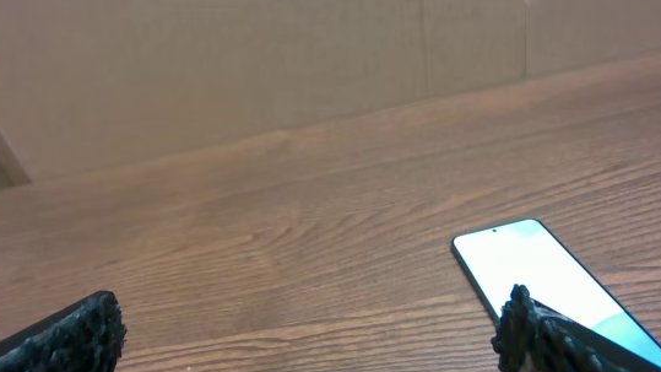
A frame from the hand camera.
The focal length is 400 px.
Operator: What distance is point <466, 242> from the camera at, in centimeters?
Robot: 33.6 cm
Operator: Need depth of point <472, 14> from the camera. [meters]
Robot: 0.559 m
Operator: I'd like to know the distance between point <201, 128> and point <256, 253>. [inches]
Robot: 12.4 in
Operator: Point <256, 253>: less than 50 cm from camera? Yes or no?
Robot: Yes
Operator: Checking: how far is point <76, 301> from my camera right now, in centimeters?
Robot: 38.0 cm
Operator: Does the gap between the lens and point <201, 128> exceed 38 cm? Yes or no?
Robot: Yes
